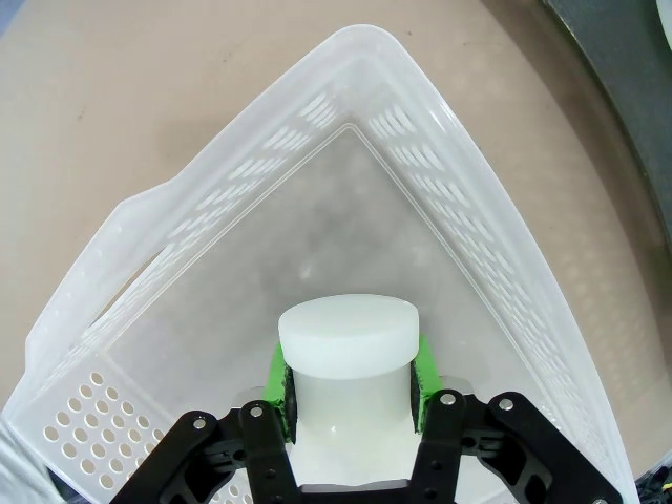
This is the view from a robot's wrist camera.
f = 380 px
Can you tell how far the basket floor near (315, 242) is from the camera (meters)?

0.163 meters.

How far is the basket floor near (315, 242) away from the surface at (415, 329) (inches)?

2.3 inches.

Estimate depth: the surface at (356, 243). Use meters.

0.163 meters.

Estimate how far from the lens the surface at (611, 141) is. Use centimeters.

14.5 centimeters.

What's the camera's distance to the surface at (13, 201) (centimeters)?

15.8 centimeters.

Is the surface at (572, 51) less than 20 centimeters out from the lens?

Yes.

